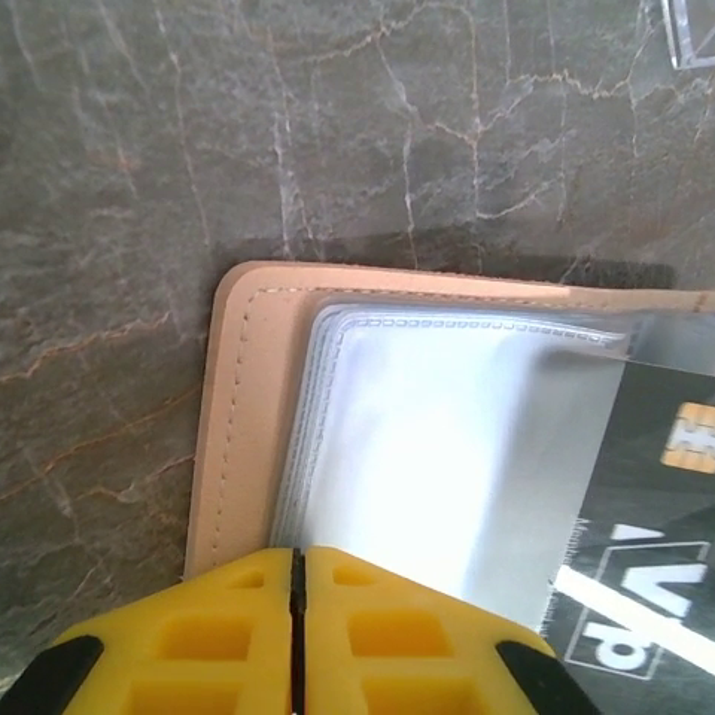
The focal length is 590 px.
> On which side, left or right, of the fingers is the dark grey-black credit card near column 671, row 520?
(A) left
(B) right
(B)
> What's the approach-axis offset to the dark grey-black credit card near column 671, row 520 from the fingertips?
0.6 cm
